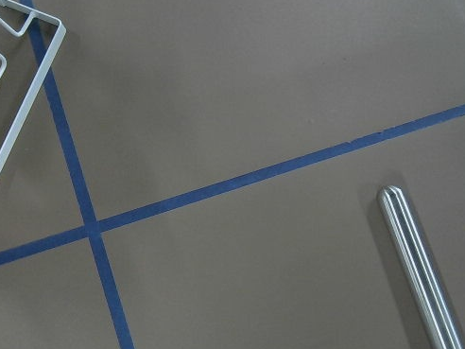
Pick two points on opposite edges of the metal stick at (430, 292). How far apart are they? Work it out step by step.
True span: about 2.7 cm
Edges: (415, 298), (443, 288)
Span in pixels = sqrt((443 - 415)^2 + (298 - 288)^2) = 30 px
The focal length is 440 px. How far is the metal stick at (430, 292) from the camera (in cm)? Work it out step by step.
Depth = focal length * true span / span in pixels = 440 * 2.7 / 30 = 39.6 cm
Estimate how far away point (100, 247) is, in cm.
36.0
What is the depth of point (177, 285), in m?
0.364
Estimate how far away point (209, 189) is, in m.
0.380
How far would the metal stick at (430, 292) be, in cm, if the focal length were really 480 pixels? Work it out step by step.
Depth = focal length * true span / span in pixels = 480 * 2.7 / 30 = 43.2 cm
